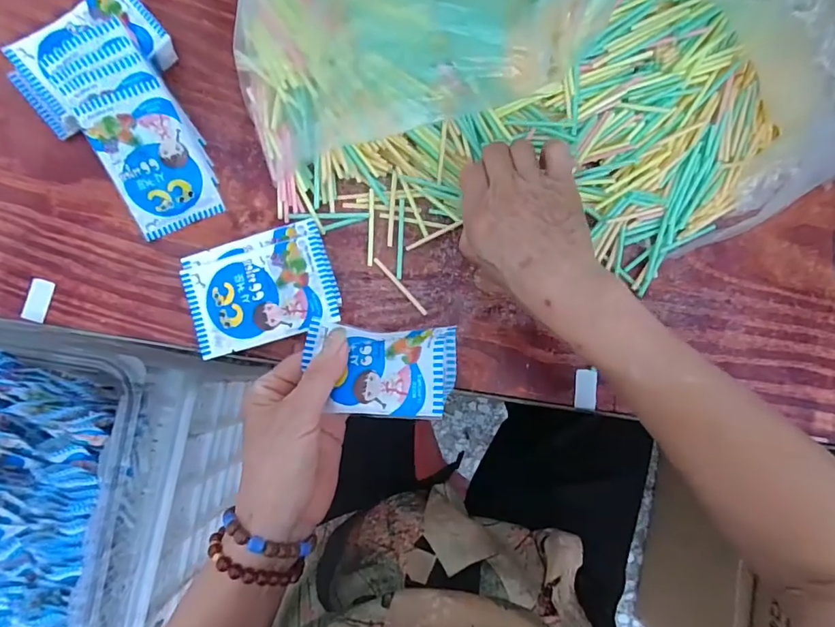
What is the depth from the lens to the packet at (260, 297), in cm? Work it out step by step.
Opposite edges: (189, 310), (331, 268)
Physical size parallel to the image plane: about 11.2 cm
Size in the image = sqrt((331 - 189)^2 + (310 - 268)^2) = 148 px
Focal length: about 490 px
Distance = focal length * physical size / size in the image = 490 * 11.2 / 148 = 37.1 cm
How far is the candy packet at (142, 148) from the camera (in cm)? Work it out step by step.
Opposite edges: (116, 90), (194, 222)
Physical size parallel to the image plane: about 11.8 cm
Size in the image = sqrt((194 - 116)^2 + (222 - 90)^2) = 153 px
Distance = focal length * physical size / size in the image = 490 * 11.8 / 153 = 37.8 cm
